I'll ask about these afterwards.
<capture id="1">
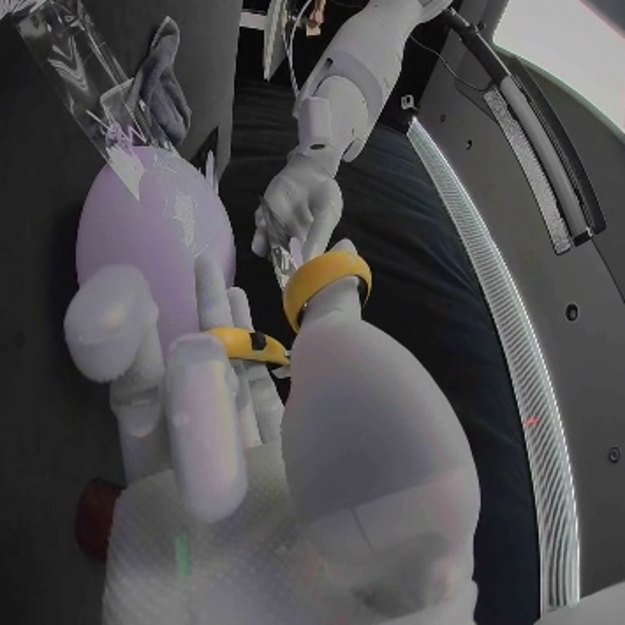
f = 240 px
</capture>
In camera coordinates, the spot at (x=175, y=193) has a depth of 6.1 inches.
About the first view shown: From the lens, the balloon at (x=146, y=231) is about 5.4 inches away.
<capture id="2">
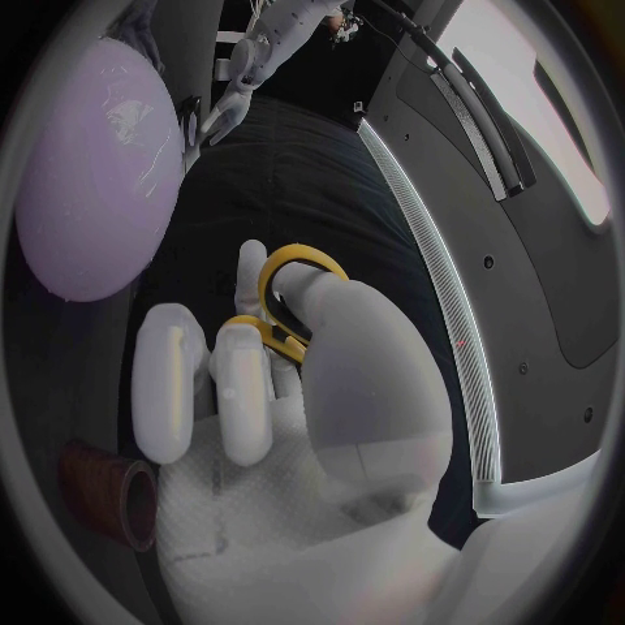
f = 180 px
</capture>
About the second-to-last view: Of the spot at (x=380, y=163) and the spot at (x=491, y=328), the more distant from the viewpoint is the spot at (x=380, y=163).
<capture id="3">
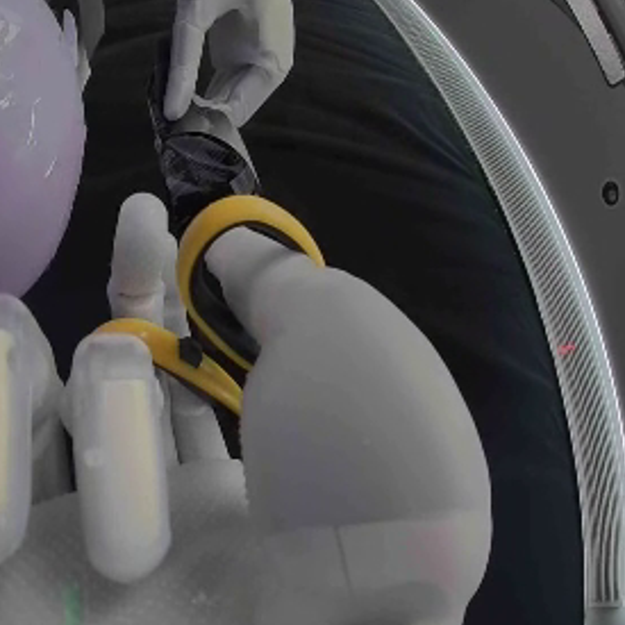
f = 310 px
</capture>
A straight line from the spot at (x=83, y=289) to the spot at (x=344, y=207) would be 30.5 inches long.
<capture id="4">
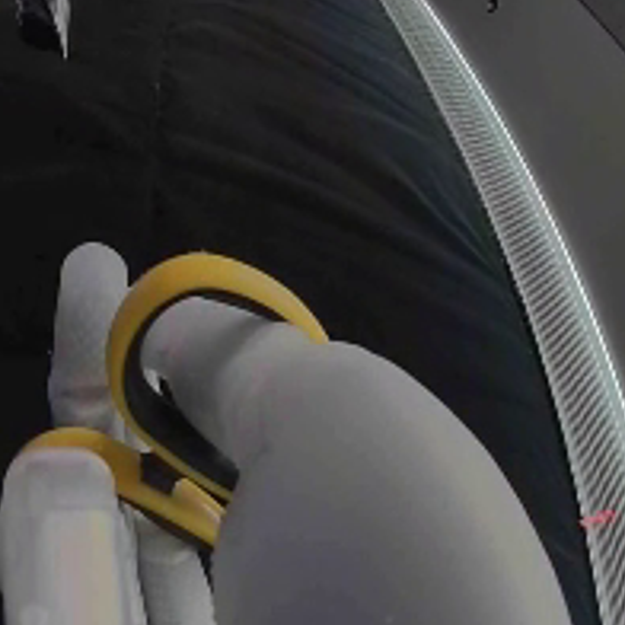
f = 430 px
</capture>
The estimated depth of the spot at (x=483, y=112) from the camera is 69.6 inches.
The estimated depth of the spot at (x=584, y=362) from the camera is 50.5 inches.
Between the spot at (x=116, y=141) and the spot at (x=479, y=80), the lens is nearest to the spot at (x=116, y=141).
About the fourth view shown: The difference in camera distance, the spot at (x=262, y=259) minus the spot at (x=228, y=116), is -7.5 inches.
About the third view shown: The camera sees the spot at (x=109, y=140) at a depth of 28.8 inches.
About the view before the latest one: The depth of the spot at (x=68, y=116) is 4.2 inches.
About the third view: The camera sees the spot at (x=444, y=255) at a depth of 42.2 inches.
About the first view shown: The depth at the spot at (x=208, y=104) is 16.7 inches.
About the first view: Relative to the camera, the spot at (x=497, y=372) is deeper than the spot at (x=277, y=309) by 8.4 inches.
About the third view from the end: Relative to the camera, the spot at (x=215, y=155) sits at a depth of 35.5 inches.
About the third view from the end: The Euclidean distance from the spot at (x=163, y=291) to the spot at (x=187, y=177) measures 24.3 inches.
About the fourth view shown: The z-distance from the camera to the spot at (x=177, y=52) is 45.3 inches.
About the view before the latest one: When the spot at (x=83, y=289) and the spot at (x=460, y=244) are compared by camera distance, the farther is the spot at (x=460, y=244).
